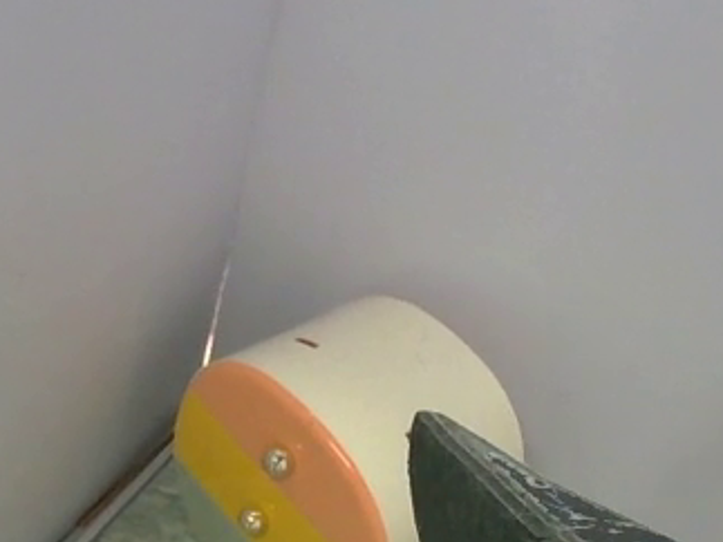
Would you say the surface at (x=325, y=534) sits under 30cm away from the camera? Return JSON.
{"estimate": false}
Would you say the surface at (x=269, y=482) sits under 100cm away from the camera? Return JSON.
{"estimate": true}
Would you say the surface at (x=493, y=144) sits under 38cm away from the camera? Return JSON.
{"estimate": false}
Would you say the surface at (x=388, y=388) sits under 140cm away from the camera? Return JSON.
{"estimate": true}
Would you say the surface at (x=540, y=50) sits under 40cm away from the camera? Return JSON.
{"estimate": false}
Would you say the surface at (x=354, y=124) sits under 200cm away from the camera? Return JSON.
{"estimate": true}
